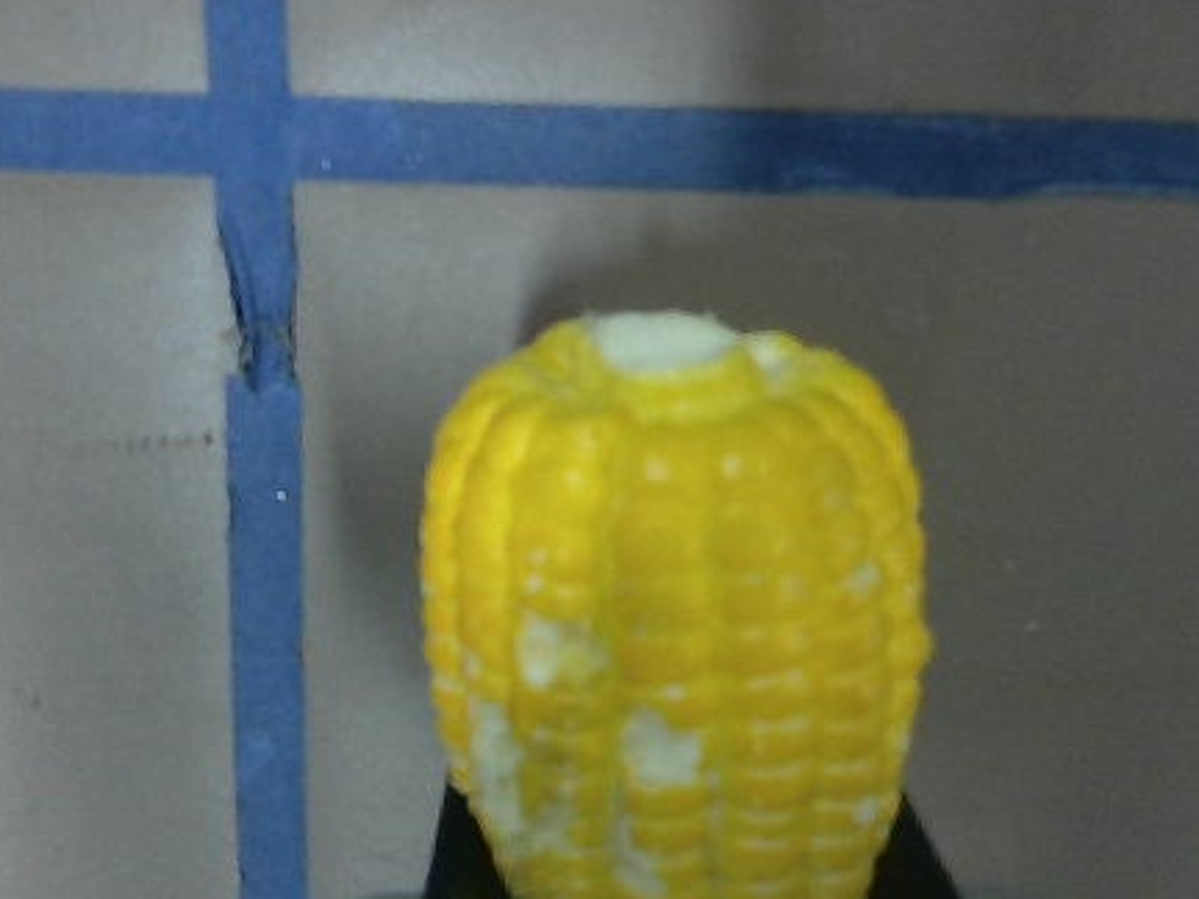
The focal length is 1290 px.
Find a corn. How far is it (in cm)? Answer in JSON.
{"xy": [678, 639], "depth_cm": 10.8}
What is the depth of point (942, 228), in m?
0.157
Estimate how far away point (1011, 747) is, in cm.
17.6
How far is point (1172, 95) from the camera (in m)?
0.152
